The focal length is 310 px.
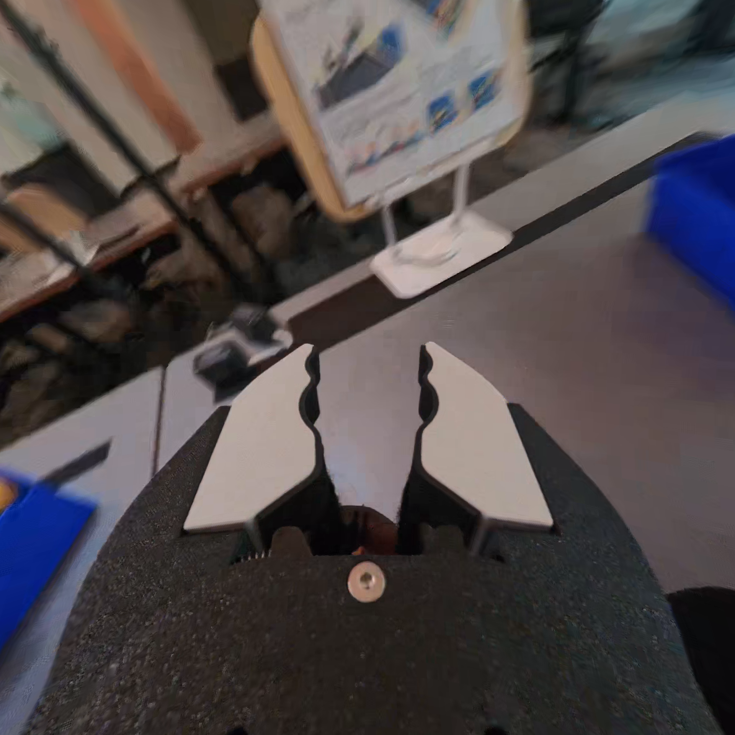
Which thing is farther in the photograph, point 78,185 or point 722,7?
point 722,7

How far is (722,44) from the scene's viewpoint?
206.8cm

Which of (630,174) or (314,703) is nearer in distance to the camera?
(314,703)

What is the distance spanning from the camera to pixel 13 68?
3934 millimetres

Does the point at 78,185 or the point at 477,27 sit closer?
the point at 477,27

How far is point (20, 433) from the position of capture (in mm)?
1974

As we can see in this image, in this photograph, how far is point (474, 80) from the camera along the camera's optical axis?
0.413 meters

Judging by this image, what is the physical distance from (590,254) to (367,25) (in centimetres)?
42.5

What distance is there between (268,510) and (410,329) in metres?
0.450

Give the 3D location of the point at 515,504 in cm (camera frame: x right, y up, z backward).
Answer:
(3.1, -2.9, -6.5)

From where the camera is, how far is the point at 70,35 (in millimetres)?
4116

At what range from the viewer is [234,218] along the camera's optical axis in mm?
1758

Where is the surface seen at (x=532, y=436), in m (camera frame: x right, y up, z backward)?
(0.043, -0.018, -0.081)

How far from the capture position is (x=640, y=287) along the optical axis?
0.413 metres

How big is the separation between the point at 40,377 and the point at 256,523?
10.874 feet

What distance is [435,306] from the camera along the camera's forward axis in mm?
509

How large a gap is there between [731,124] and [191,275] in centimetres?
297.0
